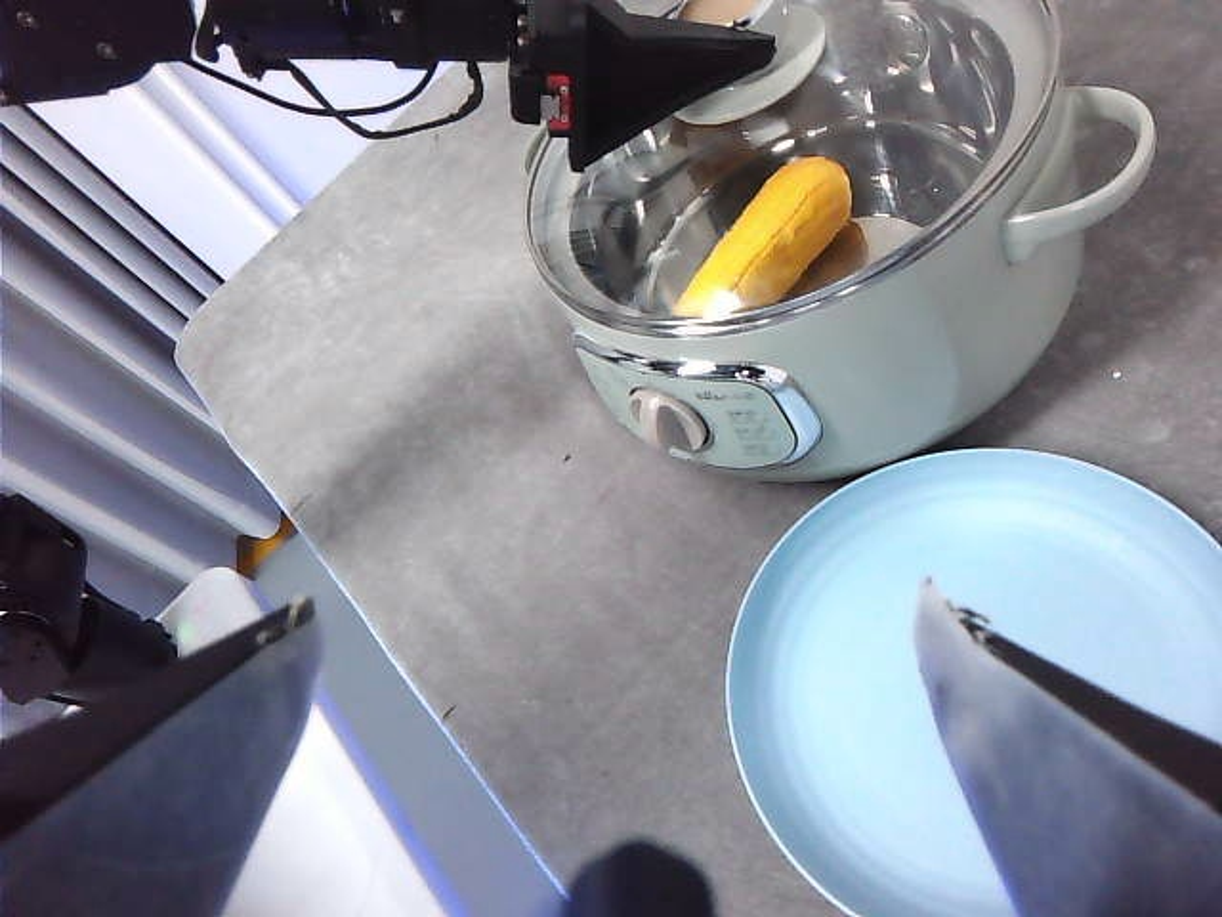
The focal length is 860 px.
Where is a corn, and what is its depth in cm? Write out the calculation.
Location: (776, 237)
Edge pixels: (738, 220), (800, 280)
Size in the image = √((800 - 738)² + (280 - 220)²) = 86 px
Real size ≈ 4.4 cm
Distance from the camera = focal length · real size / size in the image = 860 · 4.4 / 86 = 44.0 cm
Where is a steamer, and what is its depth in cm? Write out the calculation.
Location: (934, 362)
Edge pixels: (590, 383), (1068, 88)
Size in the image = √((1068 - 590)² + (383 - 88)²) = 562 px
Real size ≈ 22.9 cm
Distance from the camera = focal length · real size / size in the image = 860 · 22.9 / 562 = 35.0 cm
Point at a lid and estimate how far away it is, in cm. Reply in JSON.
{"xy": [915, 113], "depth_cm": 45.0}
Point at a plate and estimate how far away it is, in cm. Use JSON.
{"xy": [869, 650], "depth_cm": 37.4}
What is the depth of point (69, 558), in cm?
47.7
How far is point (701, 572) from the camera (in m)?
0.44
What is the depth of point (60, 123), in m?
1.18
